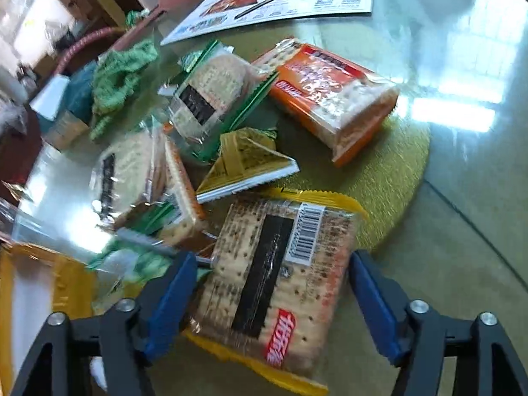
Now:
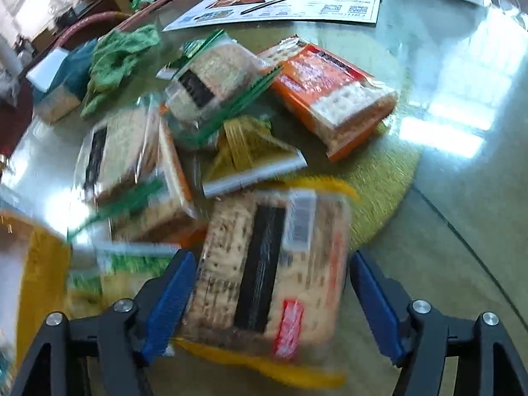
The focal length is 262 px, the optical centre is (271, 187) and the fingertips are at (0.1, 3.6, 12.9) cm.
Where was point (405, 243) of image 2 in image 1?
[418, 237]
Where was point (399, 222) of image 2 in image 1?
[411, 217]
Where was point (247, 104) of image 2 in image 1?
[247, 115]
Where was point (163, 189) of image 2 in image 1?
[175, 210]
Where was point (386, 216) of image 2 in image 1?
[397, 215]
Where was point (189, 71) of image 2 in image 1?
[189, 86]
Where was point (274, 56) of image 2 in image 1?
[271, 62]
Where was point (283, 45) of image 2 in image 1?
[279, 48]
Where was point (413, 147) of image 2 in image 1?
[420, 139]
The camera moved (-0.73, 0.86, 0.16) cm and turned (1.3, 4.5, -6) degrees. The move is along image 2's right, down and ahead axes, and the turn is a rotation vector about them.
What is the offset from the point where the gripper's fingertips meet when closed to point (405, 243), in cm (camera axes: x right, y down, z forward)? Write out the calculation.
Same point in image 1: (418, 237)
Lens distortion: too large to triangulate
Estimated depth ≈ 14.1 cm
Right of the camera ≈ 8.1 cm
Down from the camera ≈ 3.4 cm
Offset = (right, down, depth) - fingertips = (8.1, 3.4, 14.1) - (0.1, 3.6, 12.9) = (8.0, -0.2, 1.2) cm
Between the fingers? no
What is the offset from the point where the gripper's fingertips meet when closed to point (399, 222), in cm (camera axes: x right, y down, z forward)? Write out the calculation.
Same point in image 1: (411, 217)
Lens distortion: too large to triangulate
Estimated depth ≈ 14.8 cm
Right of the camera ≈ 8.0 cm
Down from the camera ≈ 2.2 cm
Offset = (right, down, depth) - fingertips = (8.0, 2.2, 14.8) - (0.1, 3.6, 12.9) = (7.9, -1.4, 1.9) cm
Between the fingers? no
